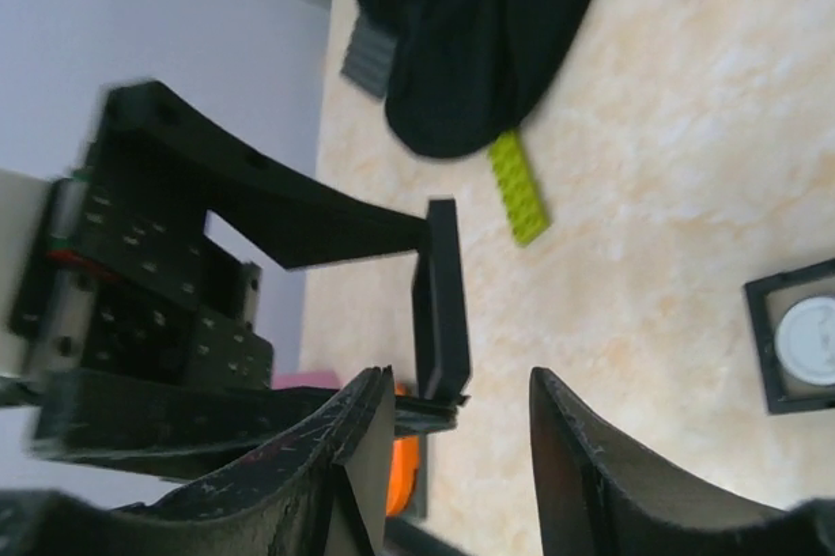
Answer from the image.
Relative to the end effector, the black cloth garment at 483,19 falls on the right.
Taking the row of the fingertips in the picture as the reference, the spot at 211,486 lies below it.
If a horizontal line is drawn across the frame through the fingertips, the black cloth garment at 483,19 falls above it.
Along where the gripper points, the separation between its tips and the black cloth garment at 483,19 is 0.401 meters.
